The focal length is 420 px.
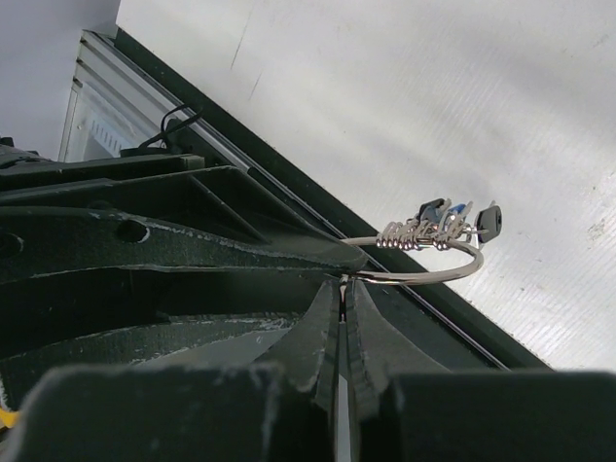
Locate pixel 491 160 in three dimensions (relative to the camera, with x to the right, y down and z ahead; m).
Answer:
(0.154, -0.059, 0.338)

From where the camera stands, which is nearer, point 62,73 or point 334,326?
point 334,326

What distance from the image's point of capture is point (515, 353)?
35.8 cm

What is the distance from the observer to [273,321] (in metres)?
0.157

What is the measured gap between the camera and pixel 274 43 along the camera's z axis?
1.435 ft

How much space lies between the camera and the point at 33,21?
22.29 inches

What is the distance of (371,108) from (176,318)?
0.975 feet

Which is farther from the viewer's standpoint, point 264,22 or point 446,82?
point 264,22

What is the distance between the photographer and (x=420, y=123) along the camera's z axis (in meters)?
0.366

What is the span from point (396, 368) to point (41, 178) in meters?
0.142

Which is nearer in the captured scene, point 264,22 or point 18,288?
point 18,288

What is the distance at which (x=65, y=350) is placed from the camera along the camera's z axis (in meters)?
0.144

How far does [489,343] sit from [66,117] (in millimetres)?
670

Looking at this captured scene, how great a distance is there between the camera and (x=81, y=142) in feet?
2.170

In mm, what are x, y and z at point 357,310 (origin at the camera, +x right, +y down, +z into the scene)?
(13, 21, 108)

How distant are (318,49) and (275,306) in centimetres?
32.5

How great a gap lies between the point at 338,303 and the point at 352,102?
32.0 cm

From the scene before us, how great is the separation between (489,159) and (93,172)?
291 mm

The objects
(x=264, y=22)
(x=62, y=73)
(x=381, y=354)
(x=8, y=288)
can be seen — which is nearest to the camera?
(x=381, y=354)

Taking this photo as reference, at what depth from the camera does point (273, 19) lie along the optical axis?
1.421 ft

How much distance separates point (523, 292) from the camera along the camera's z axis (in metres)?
0.342

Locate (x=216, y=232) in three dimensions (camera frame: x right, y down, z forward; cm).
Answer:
(-3.5, 0.1, 16.5)

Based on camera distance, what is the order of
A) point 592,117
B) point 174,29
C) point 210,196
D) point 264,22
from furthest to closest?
point 174,29, point 264,22, point 592,117, point 210,196
